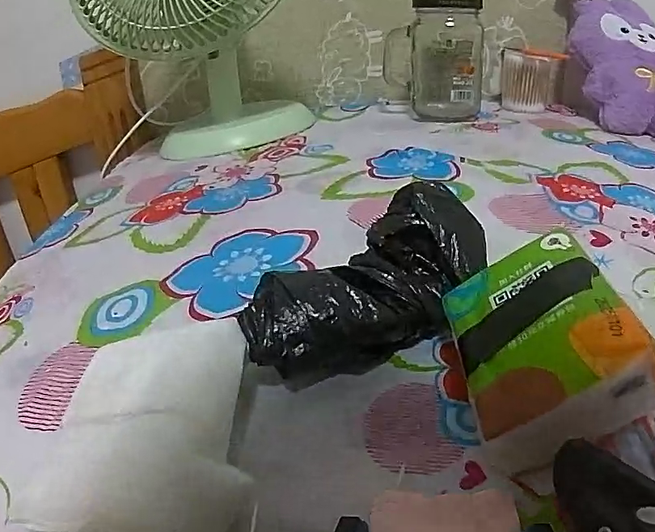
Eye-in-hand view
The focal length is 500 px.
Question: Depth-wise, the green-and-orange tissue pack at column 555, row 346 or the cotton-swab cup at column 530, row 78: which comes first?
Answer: The green-and-orange tissue pack.

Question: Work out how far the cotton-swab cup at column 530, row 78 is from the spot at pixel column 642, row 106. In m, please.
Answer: About 0.134m.

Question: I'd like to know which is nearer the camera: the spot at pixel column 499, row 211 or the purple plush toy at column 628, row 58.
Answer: The spot at pixel column 499, row 211.

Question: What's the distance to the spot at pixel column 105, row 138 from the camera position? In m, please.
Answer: About 0.615m.

